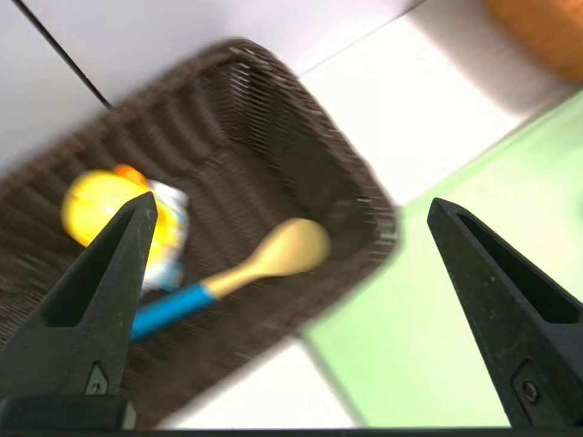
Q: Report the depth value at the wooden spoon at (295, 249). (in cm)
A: About 33.5 cm
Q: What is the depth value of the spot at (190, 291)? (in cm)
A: About 32.5 cm
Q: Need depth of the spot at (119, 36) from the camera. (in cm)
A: About 23.4 cm
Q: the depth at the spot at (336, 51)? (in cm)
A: About 40.5 cm
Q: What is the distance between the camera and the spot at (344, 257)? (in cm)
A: About 27.6 cm
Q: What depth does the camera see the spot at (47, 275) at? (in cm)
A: About 32.8 cm
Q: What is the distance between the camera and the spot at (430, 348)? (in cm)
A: About 32.2 cm
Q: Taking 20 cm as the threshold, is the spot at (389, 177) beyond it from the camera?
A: Yes
